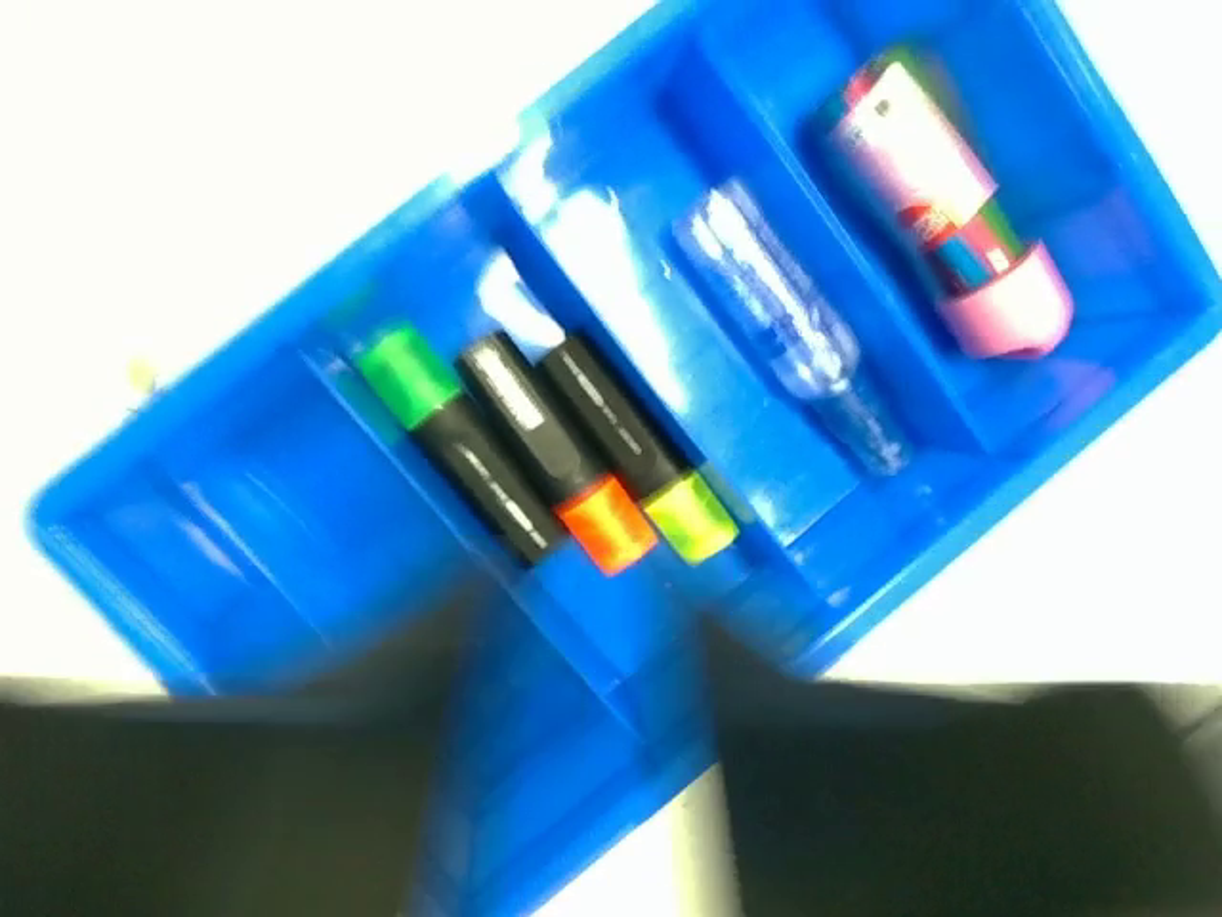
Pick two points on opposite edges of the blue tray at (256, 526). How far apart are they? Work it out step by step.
Actual size ≈ 18.8 cm
Edges: (472, 182), (847, 648)
Size in the image = √((847 - 472)² + (648 - 182)²) = 598 px
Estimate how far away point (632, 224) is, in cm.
30.0
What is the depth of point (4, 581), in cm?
29.0
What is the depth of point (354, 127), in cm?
28.7
